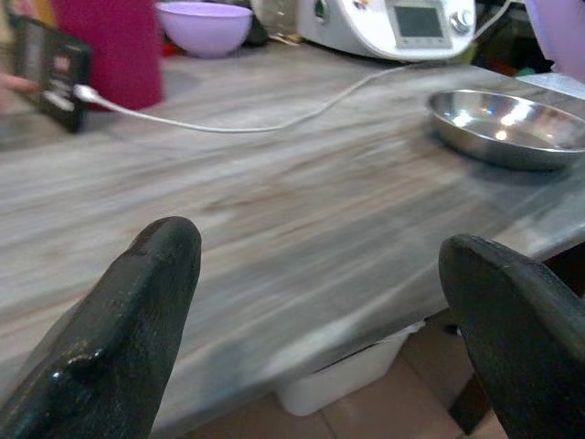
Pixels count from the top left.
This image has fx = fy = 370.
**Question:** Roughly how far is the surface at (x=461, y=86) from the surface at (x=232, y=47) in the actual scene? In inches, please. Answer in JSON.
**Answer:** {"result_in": 13.7}

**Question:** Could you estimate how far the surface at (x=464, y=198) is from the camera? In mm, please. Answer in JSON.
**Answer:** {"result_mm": 274}

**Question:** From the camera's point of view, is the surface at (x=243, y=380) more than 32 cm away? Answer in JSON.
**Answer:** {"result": false}

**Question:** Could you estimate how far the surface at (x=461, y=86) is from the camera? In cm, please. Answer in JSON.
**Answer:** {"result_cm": 53.5}

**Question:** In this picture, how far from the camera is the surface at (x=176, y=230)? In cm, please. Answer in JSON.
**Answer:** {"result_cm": 9.0}

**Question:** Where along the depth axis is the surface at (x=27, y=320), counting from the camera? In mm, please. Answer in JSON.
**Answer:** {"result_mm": 161}

